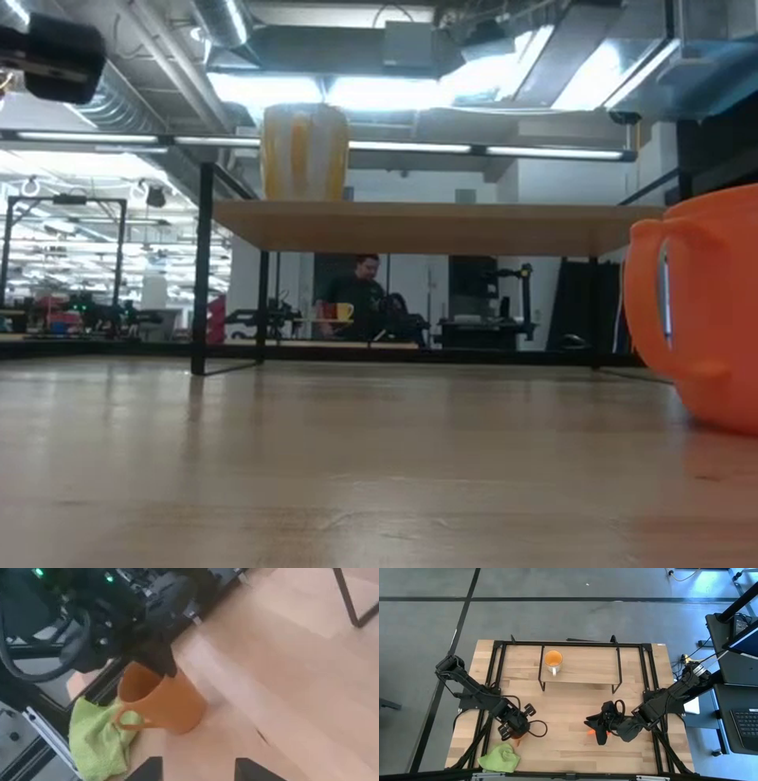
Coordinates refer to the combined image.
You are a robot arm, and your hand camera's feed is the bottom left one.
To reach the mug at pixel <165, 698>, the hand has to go left.
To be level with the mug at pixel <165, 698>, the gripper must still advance 327 millimetres.
